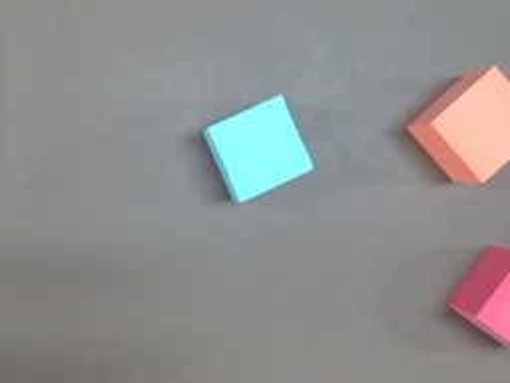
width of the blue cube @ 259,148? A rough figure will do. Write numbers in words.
Six centimetres
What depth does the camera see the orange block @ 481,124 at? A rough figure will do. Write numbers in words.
Fifty-six centimetres
